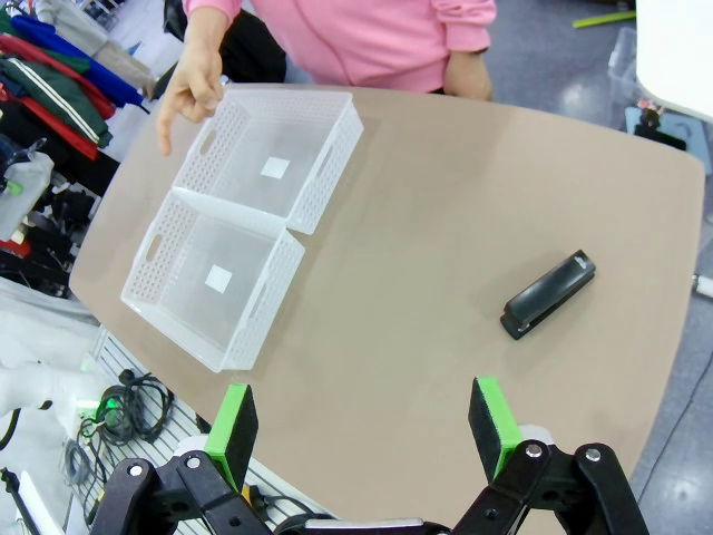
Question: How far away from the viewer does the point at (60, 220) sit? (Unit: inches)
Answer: 106.3

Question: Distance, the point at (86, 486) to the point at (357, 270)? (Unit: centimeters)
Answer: 98.5

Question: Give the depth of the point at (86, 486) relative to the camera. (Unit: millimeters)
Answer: 819

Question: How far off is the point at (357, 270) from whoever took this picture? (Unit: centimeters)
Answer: 53.7

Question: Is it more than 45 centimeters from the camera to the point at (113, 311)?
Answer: yes

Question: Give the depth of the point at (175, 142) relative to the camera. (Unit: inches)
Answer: 32.8

